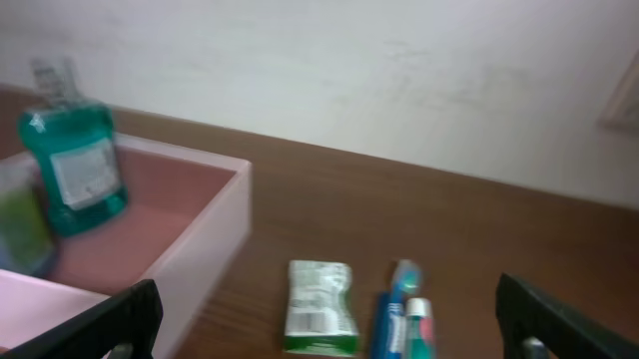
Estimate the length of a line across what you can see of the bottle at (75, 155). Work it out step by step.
Real size ≈ 16.9 cm
Endpoints: (43, 61), (99, 223)
Size in pixels = √((99 − 43)² + (223 − 61)²) = 171 px
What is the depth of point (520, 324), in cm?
8.2
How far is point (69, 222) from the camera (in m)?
0.33
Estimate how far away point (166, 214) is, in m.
0.39
